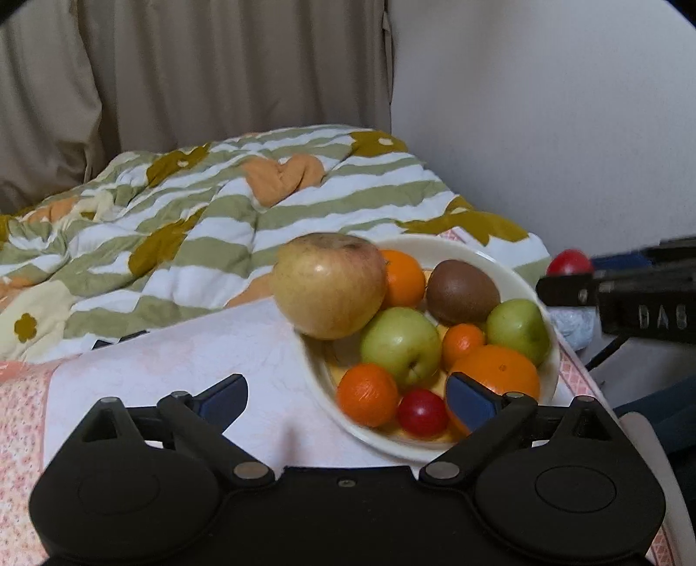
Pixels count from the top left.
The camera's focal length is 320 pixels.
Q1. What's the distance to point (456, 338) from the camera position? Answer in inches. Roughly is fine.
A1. Roughly 8 in from the viewpoint.

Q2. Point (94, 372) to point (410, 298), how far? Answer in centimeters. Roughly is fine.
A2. Best guess: 29 cm.

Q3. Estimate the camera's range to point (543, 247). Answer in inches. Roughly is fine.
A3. Its depth is about 19 in.

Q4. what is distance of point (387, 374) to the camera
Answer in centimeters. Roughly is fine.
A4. About 18 cm from the camera.

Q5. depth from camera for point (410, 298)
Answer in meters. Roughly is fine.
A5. I'd say 0.24 m.

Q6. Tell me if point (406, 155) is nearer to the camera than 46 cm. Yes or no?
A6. No.

